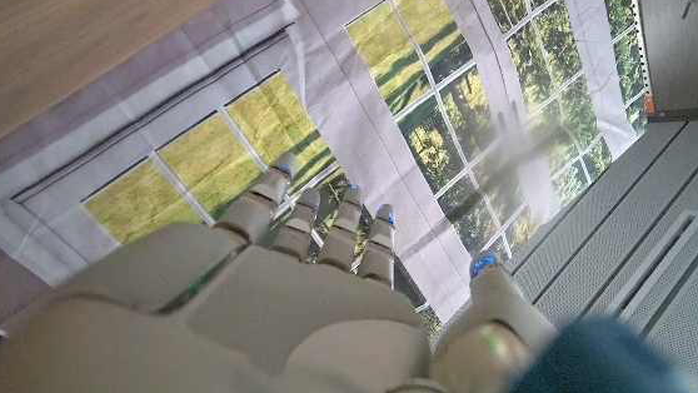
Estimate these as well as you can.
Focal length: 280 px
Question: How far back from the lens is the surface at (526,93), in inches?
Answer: 26.7 inches.

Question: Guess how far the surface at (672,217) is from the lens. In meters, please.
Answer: 1.228 meters.

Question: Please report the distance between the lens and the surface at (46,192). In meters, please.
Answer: 0.474 meters.

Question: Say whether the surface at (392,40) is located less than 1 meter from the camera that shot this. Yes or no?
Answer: Yes.

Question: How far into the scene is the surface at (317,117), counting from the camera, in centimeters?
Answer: 56.2 centimeters.

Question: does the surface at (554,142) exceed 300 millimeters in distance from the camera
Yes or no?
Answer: Yes.

